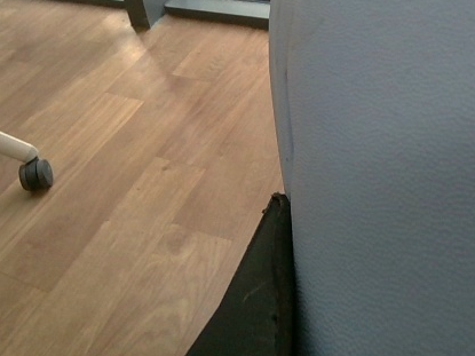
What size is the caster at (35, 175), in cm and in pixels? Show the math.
Actual size ≈ 5.5 cm
Edge pixels: (33, 160), (38, 189)
Size in the image = √((38 − 33)² + (189 − 160)²) = 29 px
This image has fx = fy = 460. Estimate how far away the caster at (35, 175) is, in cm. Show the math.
Depth = focal length × actual size / size in the image = 460 × 5.5 / 29 = 87.2 cm
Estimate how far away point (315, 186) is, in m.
0.07
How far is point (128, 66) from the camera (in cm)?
113.0
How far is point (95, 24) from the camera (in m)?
1.33
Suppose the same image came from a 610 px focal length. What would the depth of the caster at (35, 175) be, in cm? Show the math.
Depth = focal length × actual size / size in the image = 610 × 5.5 / 29 = 115.7 cm
